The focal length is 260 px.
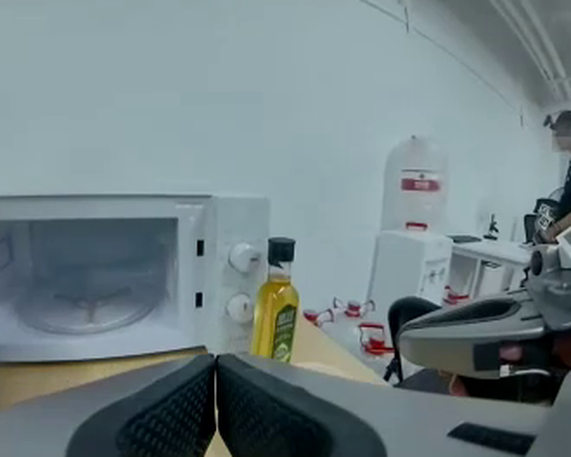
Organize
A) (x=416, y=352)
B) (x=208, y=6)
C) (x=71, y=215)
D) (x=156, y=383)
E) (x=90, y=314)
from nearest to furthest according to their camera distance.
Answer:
(x=156, y=383) < (x=416, y=352) < (x=71, y=215) < (x=90, y=314) < (x=208, y=6)

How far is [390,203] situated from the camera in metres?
1.411

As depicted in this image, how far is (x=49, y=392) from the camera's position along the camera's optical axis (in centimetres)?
20.3

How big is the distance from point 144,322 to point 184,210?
0.190 m

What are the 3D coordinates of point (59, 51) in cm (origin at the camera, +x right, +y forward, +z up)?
(-73.9, 57.8, 64.5)

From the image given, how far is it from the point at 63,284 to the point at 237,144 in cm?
78.4

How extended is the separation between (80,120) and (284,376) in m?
0.990

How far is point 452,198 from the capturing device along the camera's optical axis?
74.33 inches

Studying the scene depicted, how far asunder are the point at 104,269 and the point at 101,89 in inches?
26.00

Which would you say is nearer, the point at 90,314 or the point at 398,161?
the point at 90,314

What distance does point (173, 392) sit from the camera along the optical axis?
0.223ft

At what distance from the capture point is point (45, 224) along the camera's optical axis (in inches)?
15.35

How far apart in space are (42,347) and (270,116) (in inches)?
41.49

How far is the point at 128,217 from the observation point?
0.907ft

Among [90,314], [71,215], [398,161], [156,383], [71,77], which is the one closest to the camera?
[156,383]

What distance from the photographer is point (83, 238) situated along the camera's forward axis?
0.454 m

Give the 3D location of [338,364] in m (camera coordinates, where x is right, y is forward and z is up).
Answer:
(0.090, 0.397, -0.212)

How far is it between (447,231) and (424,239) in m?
0.846

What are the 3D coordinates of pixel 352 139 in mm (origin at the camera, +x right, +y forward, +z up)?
(335, 1277, 429)

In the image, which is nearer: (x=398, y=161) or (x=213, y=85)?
(x=213, y=85)

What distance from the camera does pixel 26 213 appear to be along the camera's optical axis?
8.02 inches

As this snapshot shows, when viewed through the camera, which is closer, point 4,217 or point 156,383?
point 156,383

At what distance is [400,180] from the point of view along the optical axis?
135.1cm
